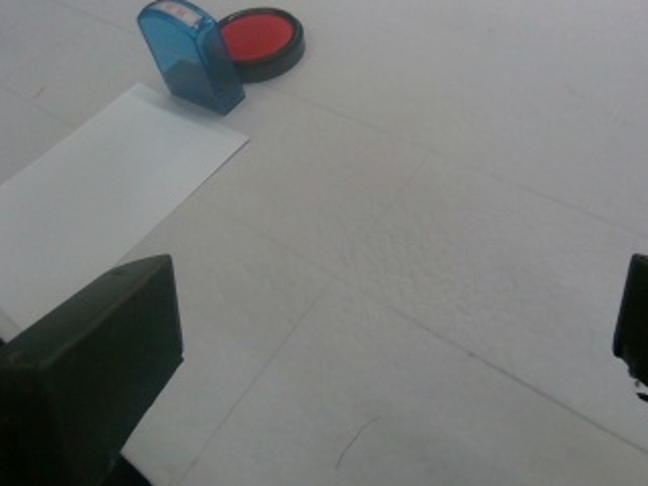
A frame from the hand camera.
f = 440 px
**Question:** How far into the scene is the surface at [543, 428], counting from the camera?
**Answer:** Estimated at 15.7 cm.

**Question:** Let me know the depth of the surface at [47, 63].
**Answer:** The camera is 33.7 cm from the surface at [47, 63].

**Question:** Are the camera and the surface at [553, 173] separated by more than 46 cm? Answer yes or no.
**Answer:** No.

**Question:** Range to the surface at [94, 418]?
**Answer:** Looks like 6.7 cm.

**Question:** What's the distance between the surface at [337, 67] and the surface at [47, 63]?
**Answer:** It's about 21.7 cm.

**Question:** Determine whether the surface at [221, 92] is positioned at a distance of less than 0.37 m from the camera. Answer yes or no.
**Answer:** Yes.

